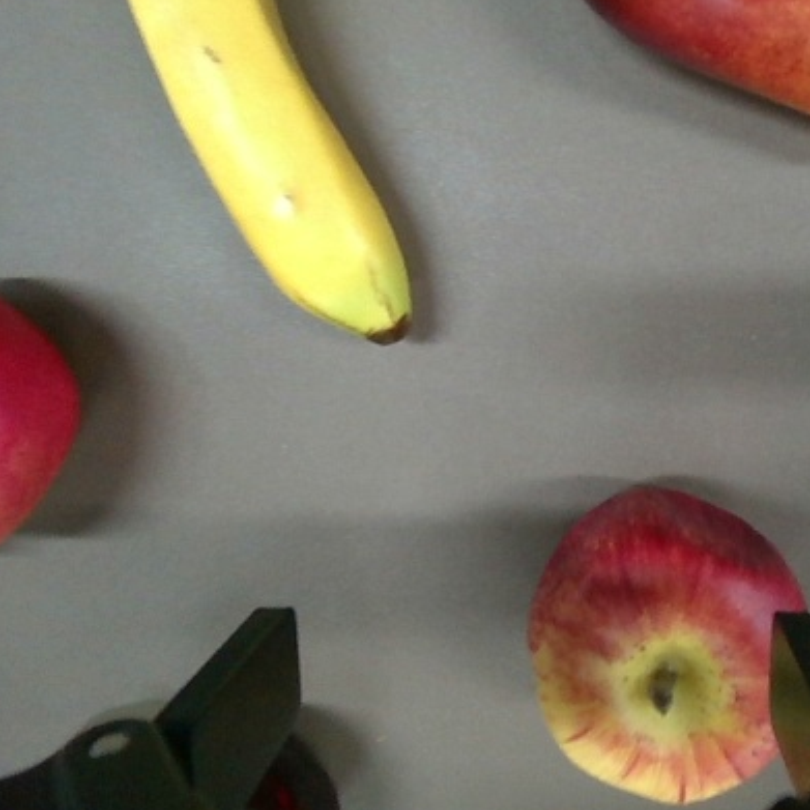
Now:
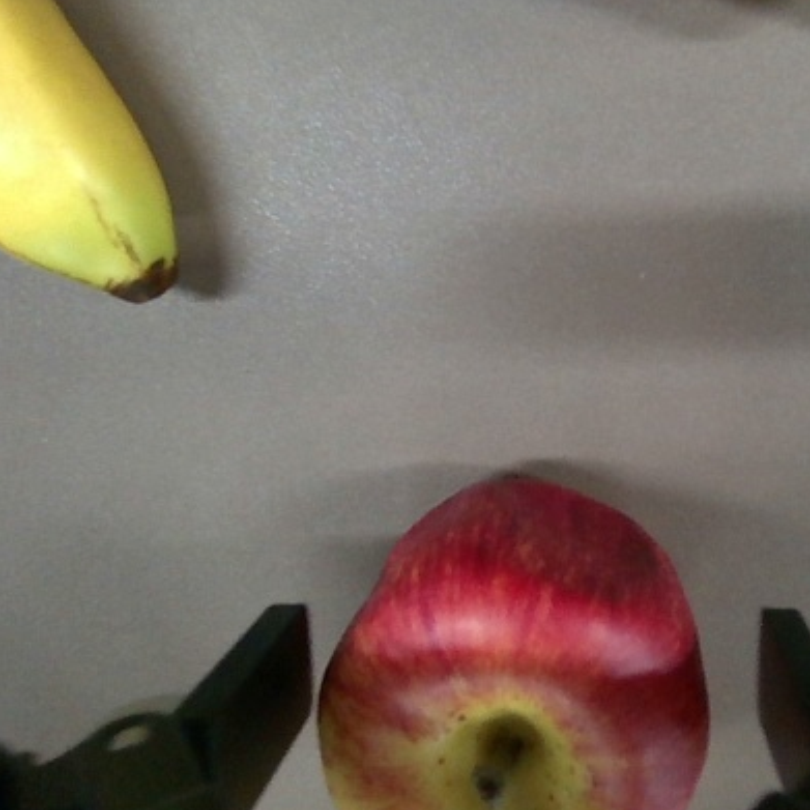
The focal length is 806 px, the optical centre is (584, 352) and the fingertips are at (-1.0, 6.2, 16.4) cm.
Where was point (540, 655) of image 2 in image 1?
[705, 603]
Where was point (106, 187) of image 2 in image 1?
[380, 262]
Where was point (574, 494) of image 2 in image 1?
[700, 500]
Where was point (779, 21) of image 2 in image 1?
out of view
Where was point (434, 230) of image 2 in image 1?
[596, 297]
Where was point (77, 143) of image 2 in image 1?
[365, 232]
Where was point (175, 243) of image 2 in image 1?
[410, 302]
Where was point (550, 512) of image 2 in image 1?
[689, 511]
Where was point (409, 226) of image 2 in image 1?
[577, 294]
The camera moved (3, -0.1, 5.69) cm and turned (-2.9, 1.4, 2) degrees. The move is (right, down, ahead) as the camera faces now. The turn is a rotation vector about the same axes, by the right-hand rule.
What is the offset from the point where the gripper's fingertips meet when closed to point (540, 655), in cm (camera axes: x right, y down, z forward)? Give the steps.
In image 1: (705, 603)
Lens distortion: small
Without the rotation = (705, 603) rotated by (2.9, -1.4, -2) degrees = (691, 554)
Disparity in x = 691 − 540 = 151 px
Pixels from centre = 691 − 584 = 107 px
Depth = (focal length × move right − pixels from centre × move ahead) ÷ disparity = (806 × 3 − 107 × 5.69) ÷ 151 = (2418 − 608.83) ÷ 151 = 1809.17 ÷ 151 = 12.0 cm
Right of the camera = (x − centre x) × depth ÷ focal length = (540 − 584) × 12.0 ÷ 806 = -0.7 cm
Down from the camera = (y − centre y) × depth ÷ focal length = (655 − 352) × 12.0 ÷ 806 = 4.5 cm
From the fingertips = (right, down, depth) − fingertips = (-0.7, 4.5, 12.0) − (-1.0, 6.2, 16.4) = (0.3, -1.7, -4.4) cm
Between the fingers? no
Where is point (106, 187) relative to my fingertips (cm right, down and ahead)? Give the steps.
In image 1: (380, 262)
Lens distortion: small
Without the rotation = (380, 262) rotated by (2.9, -1.4, -2) degrees = (354, 227)
Disparity in x = 354 − 106 = 248 px
Pixels from centre = 354 − 584 = -230 px
Depth = (focal length × move right − pixels from centre × move ahead) ÷ disparity = (806 × 3 − (-230) × 5.69) ÷ 248 = (2418 − (-1308.7)) ÷ 248 = 3726.7 ÷ 248 = 15.0 cm
Right of the camera = (x − centre x) × depth ÷ focal length = (106 − 584) × 15.0 ÷ 806 = -8.9 cm
Down from the camera = (y − centre y) × depth ÷ focal length = (187 − 352) × 15.0 ÷ 806 = -3.1 cm
From the fingertips = (right, down, depth) − fingertips = (-8.9, -3.1, 15.0) − (-1.0, 6.2, 16.4) = (-7.9, -9.3, -1.4) cm
Between the fingers? no
